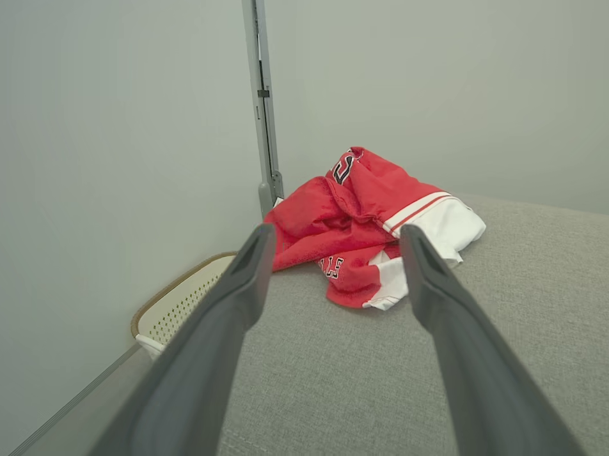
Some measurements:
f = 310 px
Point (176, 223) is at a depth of 26.1 in.
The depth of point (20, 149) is 15.9 in.
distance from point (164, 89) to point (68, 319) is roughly 16.5 in
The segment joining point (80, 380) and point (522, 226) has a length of 28.7 in.
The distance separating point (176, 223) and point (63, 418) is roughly 14.7 in.
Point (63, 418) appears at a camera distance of 20.5 in.
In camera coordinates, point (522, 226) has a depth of 15.7 in.
